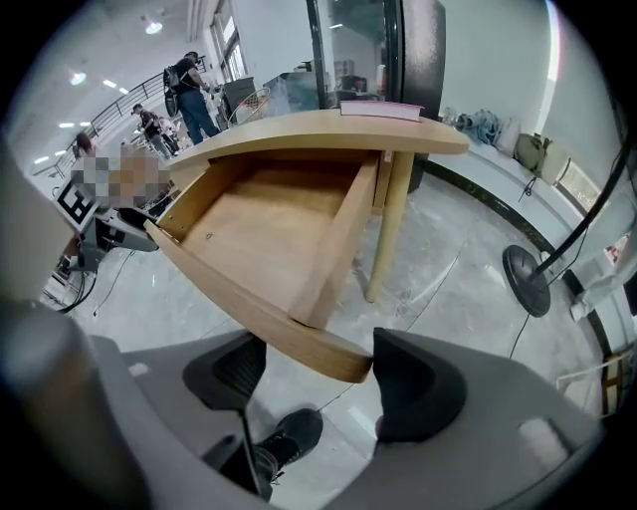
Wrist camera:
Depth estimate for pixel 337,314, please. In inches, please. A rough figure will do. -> 18 in
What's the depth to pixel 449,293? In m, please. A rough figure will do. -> 0.44 m
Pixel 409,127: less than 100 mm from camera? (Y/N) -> N
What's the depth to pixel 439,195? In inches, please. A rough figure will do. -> 31 in
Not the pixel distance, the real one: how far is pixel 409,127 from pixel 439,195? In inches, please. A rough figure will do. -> 37 in
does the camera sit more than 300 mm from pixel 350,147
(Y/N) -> N
